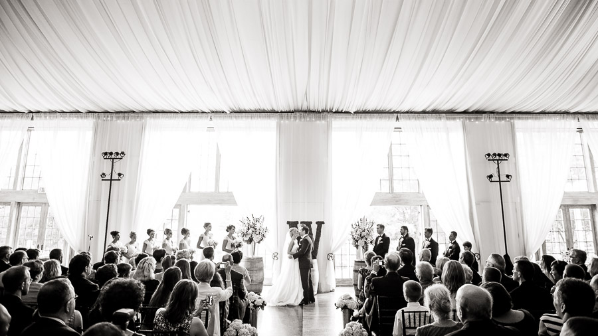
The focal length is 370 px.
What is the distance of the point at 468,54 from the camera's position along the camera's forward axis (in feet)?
20.6

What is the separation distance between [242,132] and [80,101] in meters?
3.87

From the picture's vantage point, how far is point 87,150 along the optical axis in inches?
384

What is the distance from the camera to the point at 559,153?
9.52m

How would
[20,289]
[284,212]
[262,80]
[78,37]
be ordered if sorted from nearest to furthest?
[20,289] < [78,37] < [262,80] < [284,212]

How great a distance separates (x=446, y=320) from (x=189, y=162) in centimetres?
821

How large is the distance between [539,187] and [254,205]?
23.5 feet

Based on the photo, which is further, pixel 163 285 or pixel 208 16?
pixel 208 16

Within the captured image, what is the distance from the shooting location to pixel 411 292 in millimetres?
3152

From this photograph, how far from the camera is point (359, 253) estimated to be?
352 inches

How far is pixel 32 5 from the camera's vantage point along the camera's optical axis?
4910 mm

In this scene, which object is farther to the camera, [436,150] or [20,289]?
[436,150]

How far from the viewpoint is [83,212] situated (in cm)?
946

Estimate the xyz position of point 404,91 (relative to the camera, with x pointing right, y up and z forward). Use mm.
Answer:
(2294, 1661, 8055)

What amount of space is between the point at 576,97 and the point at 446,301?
8.13 metres

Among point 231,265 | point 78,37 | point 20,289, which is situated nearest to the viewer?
point 20,289

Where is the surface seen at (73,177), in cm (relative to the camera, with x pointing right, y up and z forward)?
(-583, -25, 962)

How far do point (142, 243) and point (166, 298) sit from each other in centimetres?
675

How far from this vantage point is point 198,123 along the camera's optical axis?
988 centimetres

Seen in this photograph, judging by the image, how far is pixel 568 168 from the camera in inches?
372

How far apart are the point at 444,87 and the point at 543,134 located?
380 cm

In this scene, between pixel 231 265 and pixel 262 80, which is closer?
pixel 231 265

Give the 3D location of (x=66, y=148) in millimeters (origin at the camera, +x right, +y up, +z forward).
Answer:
(-6112, 514, 9766)
